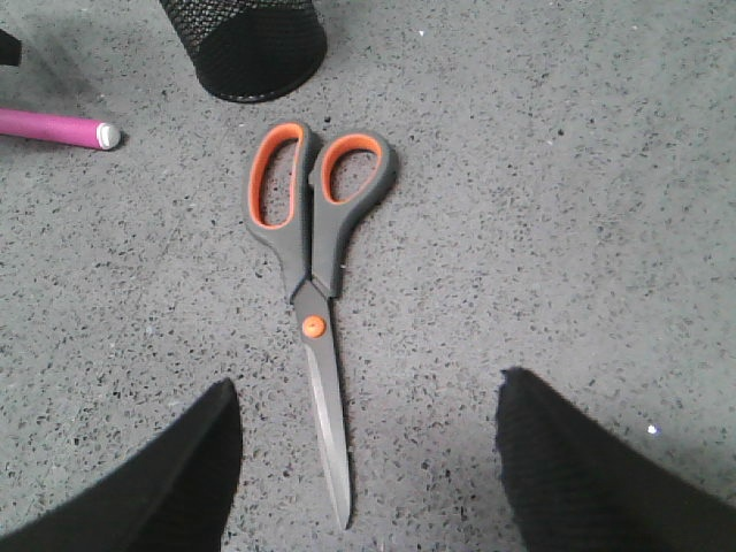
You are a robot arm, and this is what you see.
Distance from the jaw tips to the scissors along the approach axis in cm?
=> 16 centimeters
how far left or right do the fingers have to go to be in line with the scissors
Measure in cm.
=> 3 centimeters left
